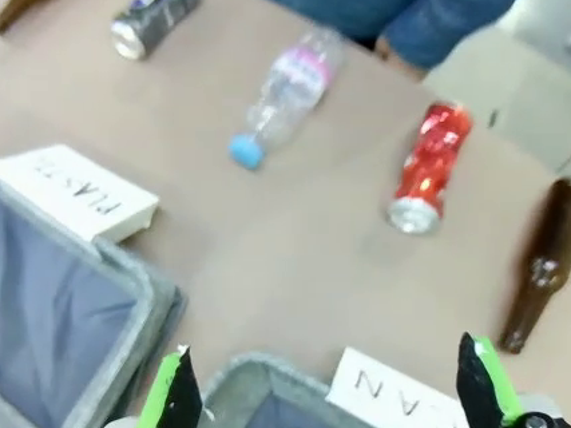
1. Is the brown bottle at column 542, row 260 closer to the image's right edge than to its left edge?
yes
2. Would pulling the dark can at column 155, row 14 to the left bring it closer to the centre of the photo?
no
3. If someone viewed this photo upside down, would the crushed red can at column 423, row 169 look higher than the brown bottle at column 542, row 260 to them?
no
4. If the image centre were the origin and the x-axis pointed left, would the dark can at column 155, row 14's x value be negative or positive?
positive
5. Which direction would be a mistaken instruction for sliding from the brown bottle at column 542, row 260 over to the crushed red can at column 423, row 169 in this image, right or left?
right
